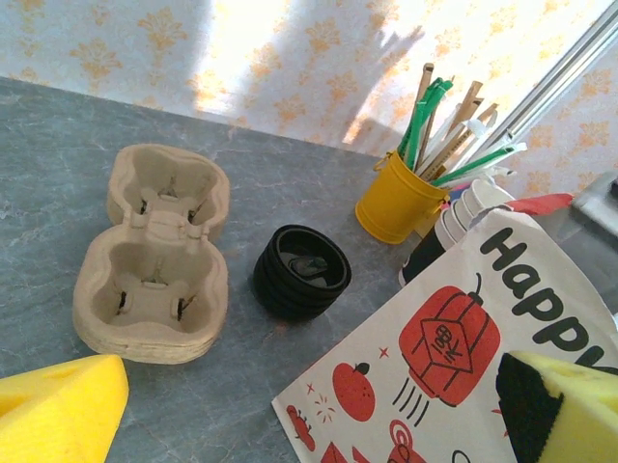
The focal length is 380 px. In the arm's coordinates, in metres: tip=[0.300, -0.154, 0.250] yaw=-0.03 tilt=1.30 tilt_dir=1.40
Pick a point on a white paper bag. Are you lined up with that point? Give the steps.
White paper bag: pixel (425, 391)
Going straight down, the gripper lands: below the image
Offset right in the image: about 0.107 m
Offset up in the image: about 0.046 m
Image right, in the arm's axes = (cos(yaw), sin(yaw)) = (cos(-0.03), sin(-0.03)) = (1.000, -0.030)
Image up, in the arm's axes = (-sin(yaw), cos(yaw)) = (0.030, 1.000)
Move = offset right * image right + offset up * image up = 0.107 * (1.000, -0.030) + 0.046 * (0.030, 1.000) = (0.108, 0.043) m
Goal = tip + move = (0.300, -0.154) + (0.108, 0.043) = (0.408, -0.111) m
Distance to move = sqrt(0.108^2 + 0.043^2) = 0.116 m
Lined up (within 0.02 m)? 0.116 >= 0.02, so no
